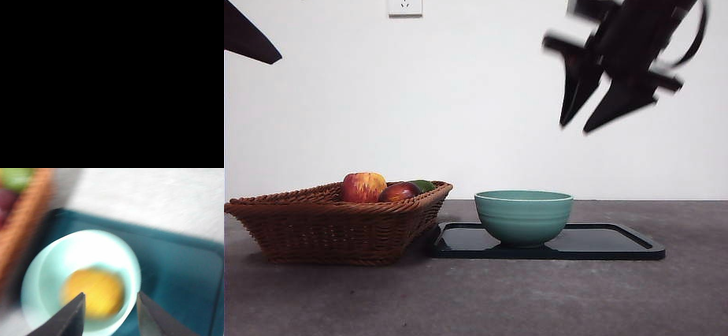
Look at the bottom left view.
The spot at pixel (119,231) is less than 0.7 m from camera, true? yes
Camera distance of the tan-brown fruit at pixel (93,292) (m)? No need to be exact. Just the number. 0.23
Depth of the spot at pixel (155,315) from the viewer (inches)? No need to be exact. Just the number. 4
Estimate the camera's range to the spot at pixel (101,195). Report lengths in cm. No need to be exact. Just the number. 32
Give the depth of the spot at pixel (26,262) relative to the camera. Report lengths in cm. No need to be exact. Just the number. 30
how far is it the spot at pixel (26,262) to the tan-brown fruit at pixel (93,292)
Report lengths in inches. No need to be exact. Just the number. 5
